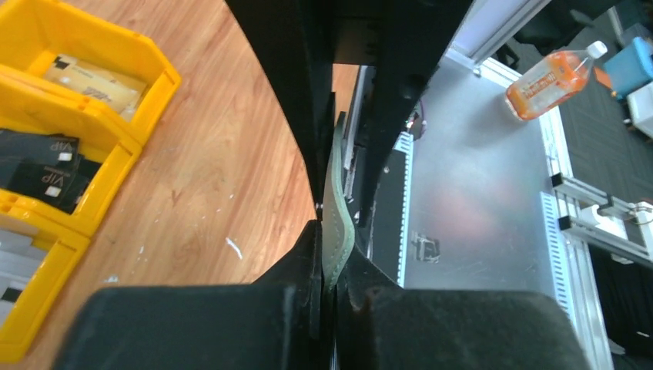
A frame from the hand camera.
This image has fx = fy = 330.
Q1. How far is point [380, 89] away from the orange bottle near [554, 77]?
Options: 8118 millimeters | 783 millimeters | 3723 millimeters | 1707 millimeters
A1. 783 millimeters

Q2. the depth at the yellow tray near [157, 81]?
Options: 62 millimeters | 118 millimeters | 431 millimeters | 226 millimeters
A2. 431 millimeters

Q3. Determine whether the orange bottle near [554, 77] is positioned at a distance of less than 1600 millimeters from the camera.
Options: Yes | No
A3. Yes

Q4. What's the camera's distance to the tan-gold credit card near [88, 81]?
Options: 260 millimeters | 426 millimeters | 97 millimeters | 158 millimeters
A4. 426 millimeters

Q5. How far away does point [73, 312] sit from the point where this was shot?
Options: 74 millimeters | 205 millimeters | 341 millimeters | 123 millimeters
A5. 341 millimeters

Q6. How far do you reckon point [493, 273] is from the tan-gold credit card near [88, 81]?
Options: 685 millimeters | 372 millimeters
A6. 685 millimeters

